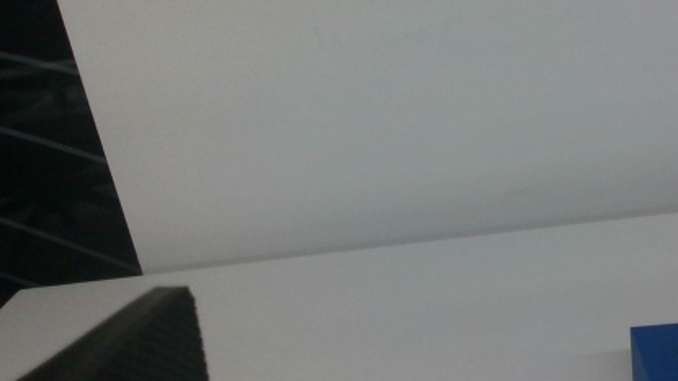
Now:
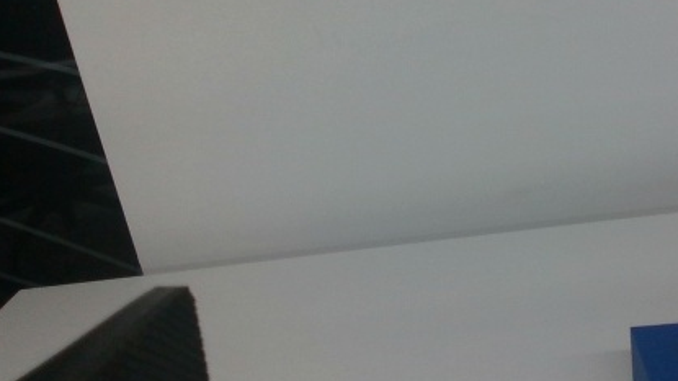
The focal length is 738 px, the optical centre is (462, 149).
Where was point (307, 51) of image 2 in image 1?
[307, 51]
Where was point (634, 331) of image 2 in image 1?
[634, 331]
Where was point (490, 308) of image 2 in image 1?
[490, 308]
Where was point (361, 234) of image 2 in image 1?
[361, 234]
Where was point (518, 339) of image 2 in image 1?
[518, 339]
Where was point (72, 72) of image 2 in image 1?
[72, 72]
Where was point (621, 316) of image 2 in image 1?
[621, 316]
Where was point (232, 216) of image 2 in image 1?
[232, 216]
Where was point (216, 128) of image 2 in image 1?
[216, 128]
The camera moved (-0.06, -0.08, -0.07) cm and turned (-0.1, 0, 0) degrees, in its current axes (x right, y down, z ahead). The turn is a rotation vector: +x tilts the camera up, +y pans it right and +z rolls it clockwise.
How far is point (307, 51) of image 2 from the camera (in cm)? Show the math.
In image 1: (307, 51)
Lens distortion: small
Without the rotation = (307, 51) rotated by (0.1, 0, 0) degrees = (307, 50)
Disparity in y = 50 - 51 = -1 px, too small to triangulate
Depth by eye ~ 59.5 cm
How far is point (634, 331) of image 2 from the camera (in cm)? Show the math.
In image 1: (634, 331)
Lens distortion: small
Without the rotation = (634, 331) rotated by (0.1, 0, 0) degrees = (634, 330)
Disparity in y = 330 - 331 = -1 px, too small to triangulate
Depth by eye ~ 37.7 cm
